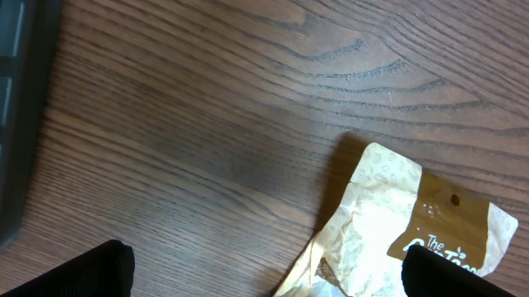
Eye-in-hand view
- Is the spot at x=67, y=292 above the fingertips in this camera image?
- No.
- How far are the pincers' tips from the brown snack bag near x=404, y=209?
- Distance is 0.116 m.
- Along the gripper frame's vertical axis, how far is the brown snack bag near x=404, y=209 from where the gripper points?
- It's 0.032 m down.
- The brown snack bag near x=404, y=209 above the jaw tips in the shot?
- Yes.
